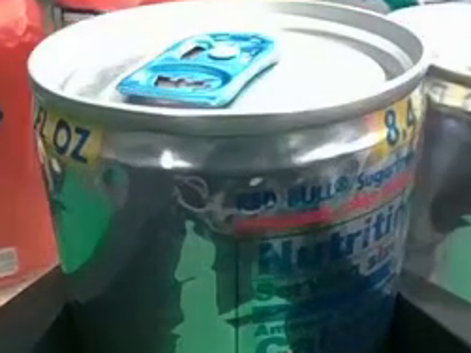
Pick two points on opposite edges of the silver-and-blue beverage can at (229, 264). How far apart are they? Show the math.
Real span ~ 4.3 cm
Opposite edges: (74, 264), (400, 264)
Span in pixels = 400 - 74 = 326 px
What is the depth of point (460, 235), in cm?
11.1
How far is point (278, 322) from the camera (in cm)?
7.3
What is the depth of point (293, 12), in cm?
9.7
